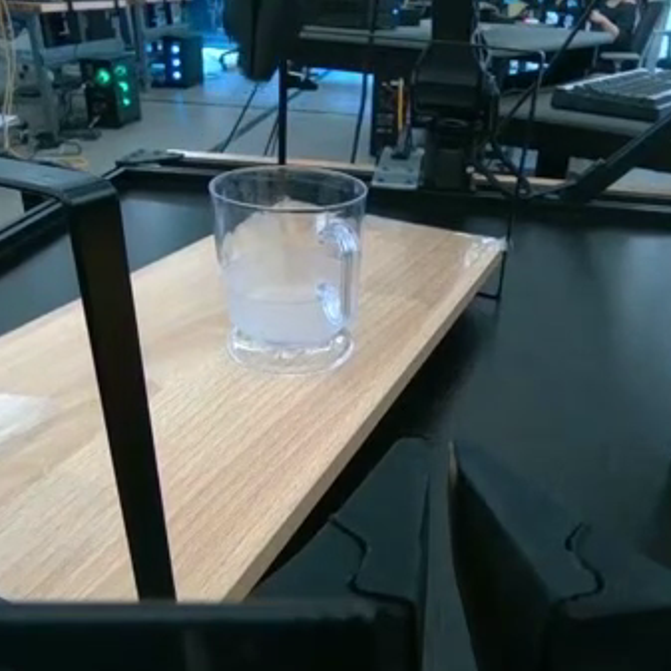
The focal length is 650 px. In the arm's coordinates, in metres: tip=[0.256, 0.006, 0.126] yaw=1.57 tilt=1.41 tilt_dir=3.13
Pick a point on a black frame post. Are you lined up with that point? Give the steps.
Black frame post: at (126, 375)
Spot straight below the gripper: below the image
Gap right in the image ≈ -0.060 m
Gap up in the image ≈ 0.022 m
Image right, in the arm's axes = (cos(yaw), sin(yaw)) = (cos(1.57), sin(1.57)) = (0.001, 1.000)
Image up, in the arm's axes = (-sin(yaw), cos(yaw)) = (-1.000, 0.001)
Move = gap right * image right + gap up * image up = -0.060 * (0.001, 1.000) + 0.022 * (-1.000, 0.001) = (-0.022, -0.060) m
Goal = tip + move = (0.256, 0.006) + (-0.022, -0.060) = (0.234, -0.054) m
Length of the move = sqrt((-0.022)^2 + (-0.060)^2) = 0.064 m
Lined up (within 0.02 m)? 0.064 >= 0.02, so no
